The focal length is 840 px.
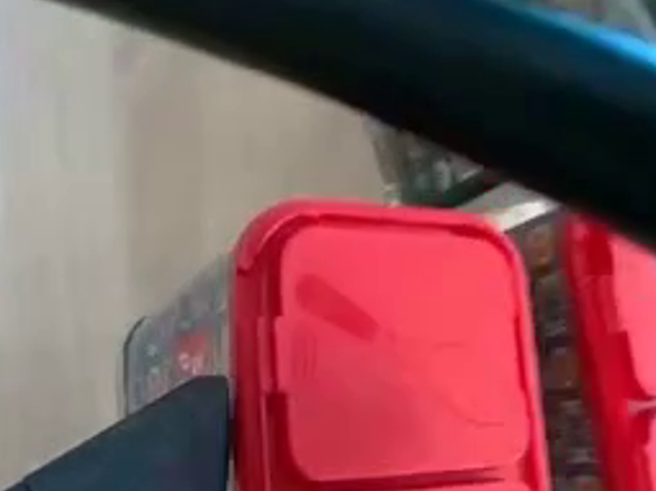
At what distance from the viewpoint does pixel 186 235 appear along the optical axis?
0.194 metres

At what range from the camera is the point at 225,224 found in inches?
7.80

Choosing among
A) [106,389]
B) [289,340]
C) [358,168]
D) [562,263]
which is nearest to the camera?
[289,340]

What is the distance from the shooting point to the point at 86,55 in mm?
195

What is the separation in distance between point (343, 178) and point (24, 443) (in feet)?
0.322

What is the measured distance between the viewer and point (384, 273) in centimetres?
10.6

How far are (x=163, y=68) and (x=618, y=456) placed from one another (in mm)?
137

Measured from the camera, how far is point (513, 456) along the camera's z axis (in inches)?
4.16

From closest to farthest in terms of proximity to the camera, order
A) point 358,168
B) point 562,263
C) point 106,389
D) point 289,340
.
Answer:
1. point 289,340
2. point 562,263
3. point 106,389
4. point 358,168

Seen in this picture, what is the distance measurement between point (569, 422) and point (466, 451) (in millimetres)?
33

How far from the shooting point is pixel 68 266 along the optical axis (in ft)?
0.593

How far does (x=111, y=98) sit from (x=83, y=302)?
48 mm

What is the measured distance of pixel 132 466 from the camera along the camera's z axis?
7.9cm

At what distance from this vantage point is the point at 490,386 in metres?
0.107

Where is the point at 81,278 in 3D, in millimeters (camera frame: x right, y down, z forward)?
(-52, 7, 181)

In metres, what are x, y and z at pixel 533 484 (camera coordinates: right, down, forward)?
(0.027, 0.031, 0.106)

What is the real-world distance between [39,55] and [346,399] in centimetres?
12.8

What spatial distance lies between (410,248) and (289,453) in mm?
31

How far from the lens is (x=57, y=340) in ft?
0.578

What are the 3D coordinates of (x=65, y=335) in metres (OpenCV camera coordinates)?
(-0.055, 0.019, 0.177)

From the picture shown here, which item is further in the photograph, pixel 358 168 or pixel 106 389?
pixel 358 168
